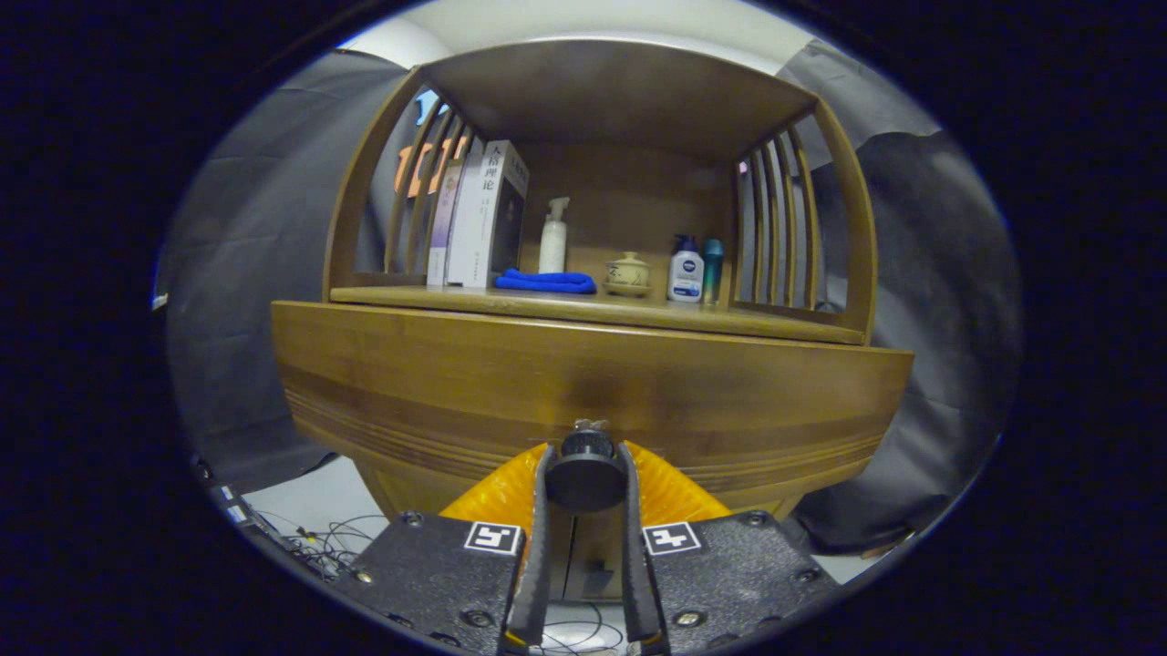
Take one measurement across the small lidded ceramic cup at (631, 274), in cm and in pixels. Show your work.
Real size ≈ 7.4 cm
Opposite edges: (605, 272), (650, 276)
Apparent size = √((650 - 605)² + (276 - 272)²) = 45 px
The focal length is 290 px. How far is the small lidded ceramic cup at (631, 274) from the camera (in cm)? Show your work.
Depth = focal length × real size / apparent size = 290 × 7.4 / 45 = 47.7 cm
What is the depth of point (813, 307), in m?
0.290
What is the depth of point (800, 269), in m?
0.335
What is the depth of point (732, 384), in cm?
14.8
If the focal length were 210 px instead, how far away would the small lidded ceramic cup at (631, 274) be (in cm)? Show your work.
Depth = focal length × real size / apparent size = 210 × 7.4 / 45 = 34.5 cm
